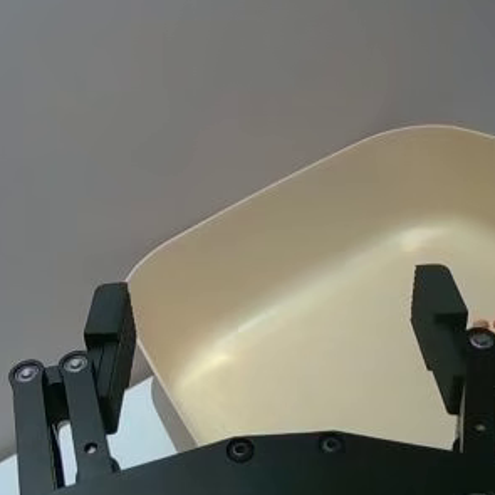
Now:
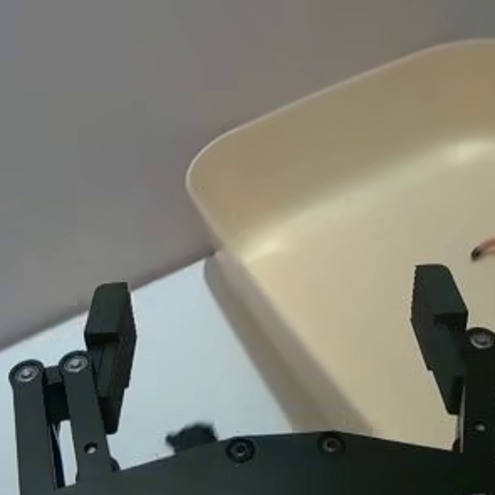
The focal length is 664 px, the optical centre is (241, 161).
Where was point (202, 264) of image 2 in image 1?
[149, 382]
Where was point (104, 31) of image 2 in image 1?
[24, 150]
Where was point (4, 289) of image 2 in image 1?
out of view
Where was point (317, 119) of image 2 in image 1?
[258, 219]
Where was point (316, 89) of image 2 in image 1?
[254, 188]
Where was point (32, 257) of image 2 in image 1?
out of view
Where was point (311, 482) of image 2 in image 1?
on the gripper
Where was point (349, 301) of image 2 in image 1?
[299, 413]
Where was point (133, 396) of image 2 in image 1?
out of view
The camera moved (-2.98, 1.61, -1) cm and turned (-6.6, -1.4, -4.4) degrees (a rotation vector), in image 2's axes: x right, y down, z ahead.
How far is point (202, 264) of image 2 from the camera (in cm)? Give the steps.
In image 1: (149, 382)
Lens distortion: small
Corrected for the turn = (149, 382) rotated by (6.6, 1.4, 4.4) degrees = (155, 293)
Shift in x = 155 - 202 = -47 px
Pixels from centre = 155 - 241 = -86 px
Depth = (focal length × move right - pixels from centre × move ahead) / shift = (664 × (-2.98) - (-86) × (-1)) / (-47) = (-1978.72 - 86) / (-47) = -2064.72 / (-47) = 43.9 cm
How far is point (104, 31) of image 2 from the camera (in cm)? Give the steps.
In image 1: (24, 150)
Lens distortion: small
Corrected for the turn = (24, 150) rotated by (6.6, 1.4, 4.4) degrees = (44, 57)
Shift in x = 44 - 104 = -60 px
Pixels from centre = 44 - 241 = -197 px
Depth = (focal length × move right - pixels from centre × move ahead) / shift = (664 × (-2.98) - (-197) × (-1)) / (-60) = (-1978.72 - 197) / (-60) = -2175.72 / (-60) = 36.3 cm
